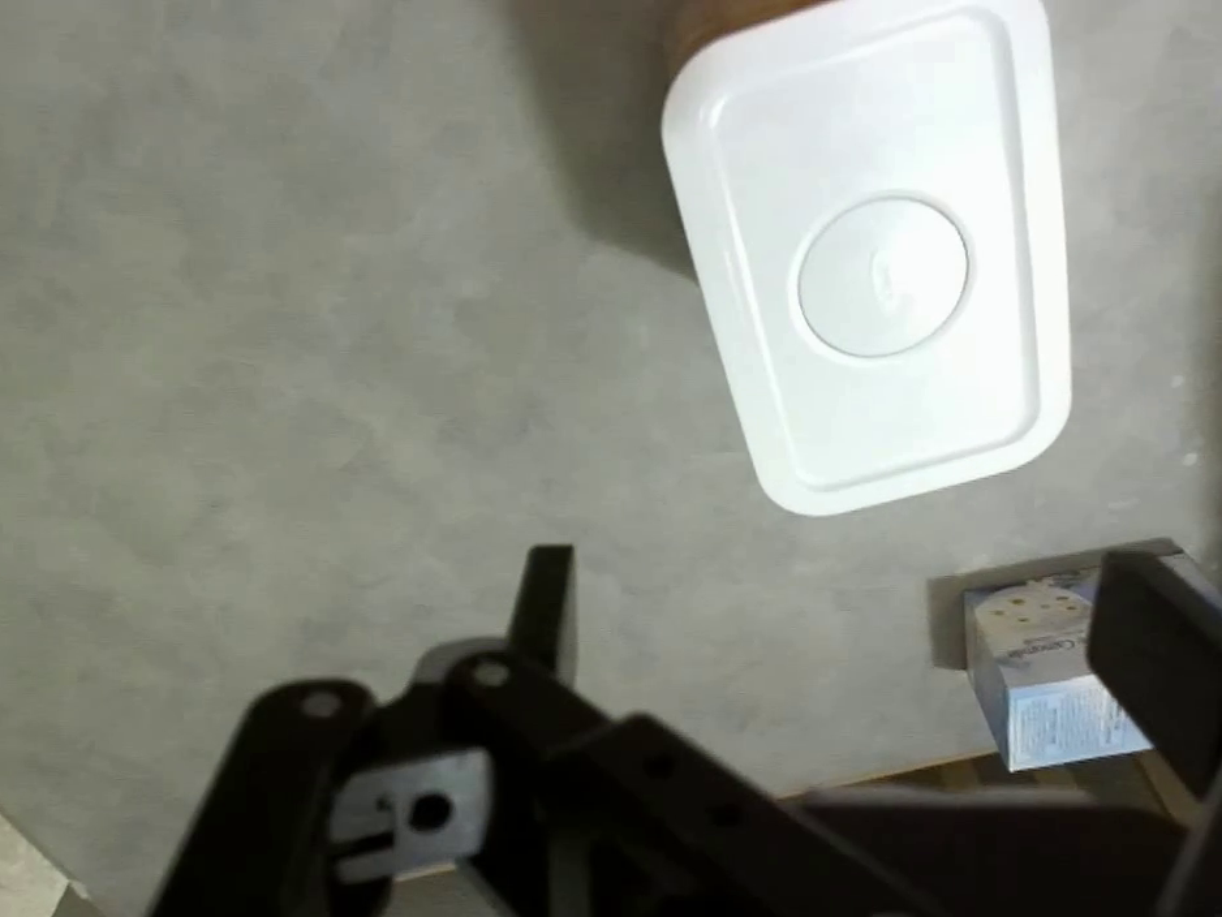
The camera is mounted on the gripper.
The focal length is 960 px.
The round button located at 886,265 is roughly 0.051 m across.
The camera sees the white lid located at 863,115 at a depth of 0.260 m.
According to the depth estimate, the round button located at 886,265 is 0.285 m from the camera.
